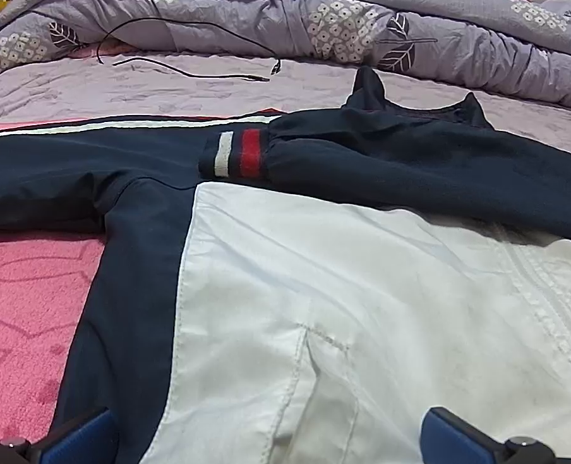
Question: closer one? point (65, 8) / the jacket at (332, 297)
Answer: the jacket at (332, 297)

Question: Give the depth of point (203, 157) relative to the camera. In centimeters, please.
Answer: about 31 centimeters

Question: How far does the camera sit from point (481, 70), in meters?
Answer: about 0.86 meters

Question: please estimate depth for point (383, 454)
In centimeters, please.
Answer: about 12 centimeters

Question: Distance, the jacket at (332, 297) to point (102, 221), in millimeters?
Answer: about 131 millimeters

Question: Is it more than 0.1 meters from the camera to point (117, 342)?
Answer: yes

